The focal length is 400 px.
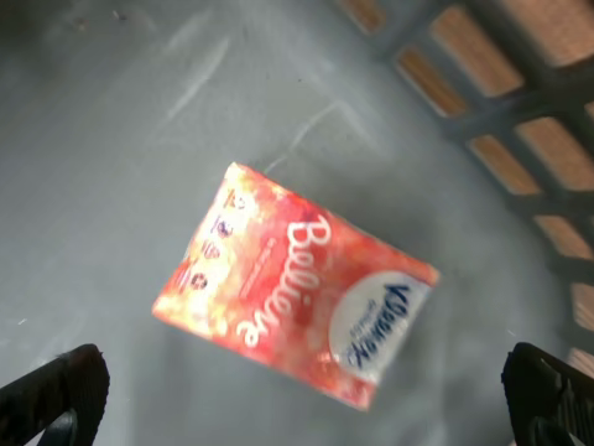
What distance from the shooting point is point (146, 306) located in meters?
0.152

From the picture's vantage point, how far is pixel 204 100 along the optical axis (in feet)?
0.472

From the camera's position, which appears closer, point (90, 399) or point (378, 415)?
point (90, 399)

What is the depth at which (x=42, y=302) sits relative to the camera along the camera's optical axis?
0.149m

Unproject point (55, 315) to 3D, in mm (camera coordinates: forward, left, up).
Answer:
(150, 89, -34)

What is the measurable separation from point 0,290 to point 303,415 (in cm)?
12.2

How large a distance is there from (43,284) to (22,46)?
82 mm

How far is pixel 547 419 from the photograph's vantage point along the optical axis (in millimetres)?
78

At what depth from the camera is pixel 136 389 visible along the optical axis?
6.12 inches

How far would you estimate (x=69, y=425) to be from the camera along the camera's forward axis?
0.275 feet

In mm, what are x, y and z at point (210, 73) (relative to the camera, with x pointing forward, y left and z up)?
(142, 30, 53)

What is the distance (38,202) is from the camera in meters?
0.144

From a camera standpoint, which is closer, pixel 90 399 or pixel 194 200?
pixel 90 399

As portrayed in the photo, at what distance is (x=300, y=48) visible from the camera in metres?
0.142

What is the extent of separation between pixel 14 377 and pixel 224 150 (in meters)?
0.115

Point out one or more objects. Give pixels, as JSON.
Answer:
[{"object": "red tissue pack", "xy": [296, 297]}]

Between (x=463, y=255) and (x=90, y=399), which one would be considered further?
(x=463, y=255)

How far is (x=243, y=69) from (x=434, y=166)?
0.080 m
